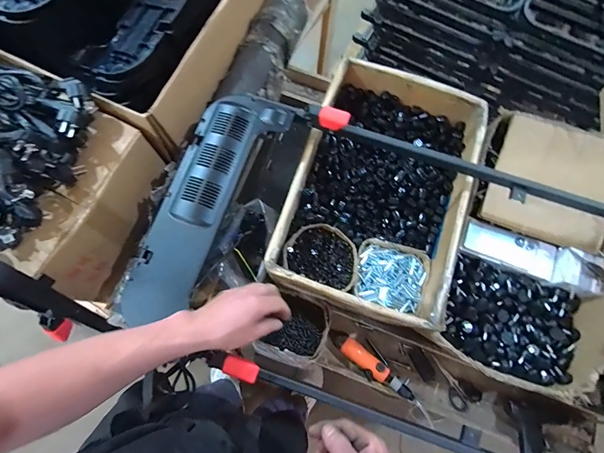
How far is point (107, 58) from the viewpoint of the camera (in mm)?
629

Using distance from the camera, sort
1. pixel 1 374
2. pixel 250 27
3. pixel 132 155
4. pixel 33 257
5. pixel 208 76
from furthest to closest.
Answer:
pixel 250 27, pixel 208 76, pixel 132 155, pixel 33 257, pixel 1 374

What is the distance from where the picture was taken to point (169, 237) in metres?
0.589

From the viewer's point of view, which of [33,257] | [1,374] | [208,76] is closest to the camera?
[1,374]

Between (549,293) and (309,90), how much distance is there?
32.20 inches

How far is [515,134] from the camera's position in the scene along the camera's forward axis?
0.757m

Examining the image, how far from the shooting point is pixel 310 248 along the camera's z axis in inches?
29.84

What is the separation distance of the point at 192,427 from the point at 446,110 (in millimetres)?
834

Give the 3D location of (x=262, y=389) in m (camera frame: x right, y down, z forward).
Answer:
(-0.164, 0.667, 1.352)

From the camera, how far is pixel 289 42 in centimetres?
78.3

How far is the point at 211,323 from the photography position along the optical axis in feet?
1.514

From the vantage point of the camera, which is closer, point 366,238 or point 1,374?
point 1,374

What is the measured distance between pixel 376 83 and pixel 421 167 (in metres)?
0.227

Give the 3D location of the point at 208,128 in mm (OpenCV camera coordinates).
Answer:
(-180, -190, 638)

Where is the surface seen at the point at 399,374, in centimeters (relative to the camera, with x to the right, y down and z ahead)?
(23.3, 35.4, 79.3)

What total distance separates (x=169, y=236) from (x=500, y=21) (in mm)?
1348

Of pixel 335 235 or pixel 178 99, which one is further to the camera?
pixel 335 235

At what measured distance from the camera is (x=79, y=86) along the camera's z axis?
56.6 cm

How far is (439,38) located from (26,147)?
1455 millimetres

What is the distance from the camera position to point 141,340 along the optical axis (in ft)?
1.385

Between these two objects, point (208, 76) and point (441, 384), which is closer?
point (208, 76)

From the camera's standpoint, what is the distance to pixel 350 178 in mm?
808

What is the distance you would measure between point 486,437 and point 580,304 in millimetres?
367
